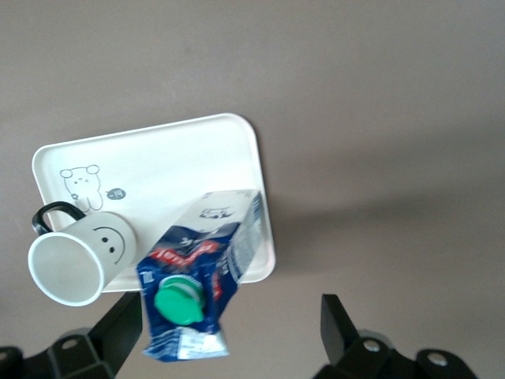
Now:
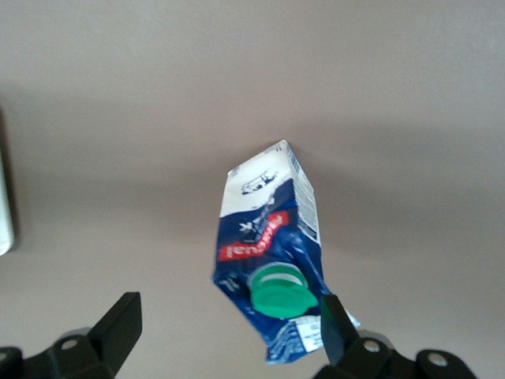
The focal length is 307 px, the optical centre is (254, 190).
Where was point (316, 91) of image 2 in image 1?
out of view
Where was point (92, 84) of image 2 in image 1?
[346, 74]
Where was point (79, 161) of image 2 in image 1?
[336, 157]
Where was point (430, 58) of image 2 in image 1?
out of view
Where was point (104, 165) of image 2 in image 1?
[363, 153]
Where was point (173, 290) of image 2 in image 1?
[449, 273]
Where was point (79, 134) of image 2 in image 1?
[335, 129]
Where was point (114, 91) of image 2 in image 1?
[369, 75]
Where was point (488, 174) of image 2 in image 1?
out of view
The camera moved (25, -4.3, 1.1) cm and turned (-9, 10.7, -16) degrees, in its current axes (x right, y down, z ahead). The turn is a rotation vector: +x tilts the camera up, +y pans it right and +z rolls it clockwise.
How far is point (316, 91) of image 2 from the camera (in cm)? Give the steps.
Match in image 1: out of view, so can't triangulate
Depth ≈ 31.0 cm
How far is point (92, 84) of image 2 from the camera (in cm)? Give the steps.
Match in image 1: (346, 74)
Lens distortion: small
With the camera's turn undone = (346, 74) rotated by (9, -10.7, 16) degrees = (326, 46)
Disparity in x = 326 - 92 = 234 px
Pixels from centre = 326 - 254 = 72 px
Depth = (focal length * move right - pixels from centre * move ahead) / disparity = (307 * 25 - 72 * 1.1) / 234 = (7675 - 79.2) / 234 = 7595.8 / 234 = 32.5 cm
